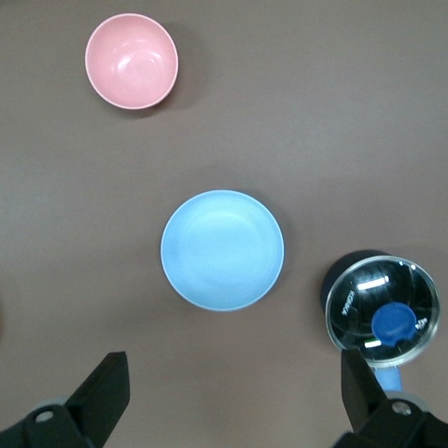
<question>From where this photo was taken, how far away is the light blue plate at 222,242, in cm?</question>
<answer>60.9 cm</answer>
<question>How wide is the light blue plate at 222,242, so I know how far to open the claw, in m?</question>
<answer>0.200 m</answer>
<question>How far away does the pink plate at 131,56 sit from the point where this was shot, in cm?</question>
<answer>56.4 cm</answer>
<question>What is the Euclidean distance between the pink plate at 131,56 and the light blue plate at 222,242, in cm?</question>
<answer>32.9 cm</answer>
